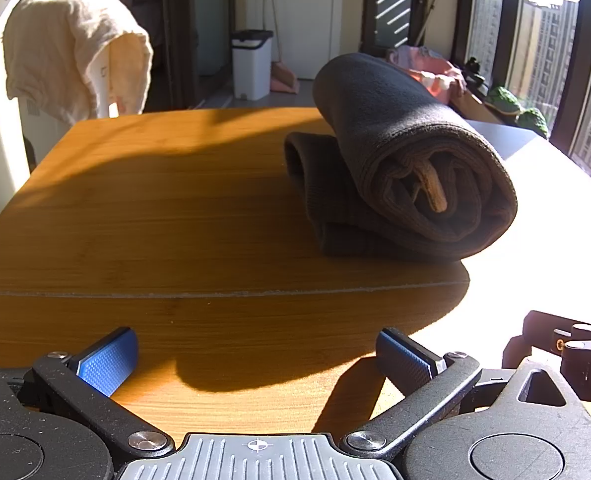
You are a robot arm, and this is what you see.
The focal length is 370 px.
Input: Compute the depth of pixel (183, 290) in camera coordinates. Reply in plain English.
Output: About 17.6 centimetres.
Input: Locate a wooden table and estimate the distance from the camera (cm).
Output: (156, 223), 21.5 centimetres
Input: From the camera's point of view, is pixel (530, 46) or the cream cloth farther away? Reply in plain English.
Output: It's pixel (530, 46).
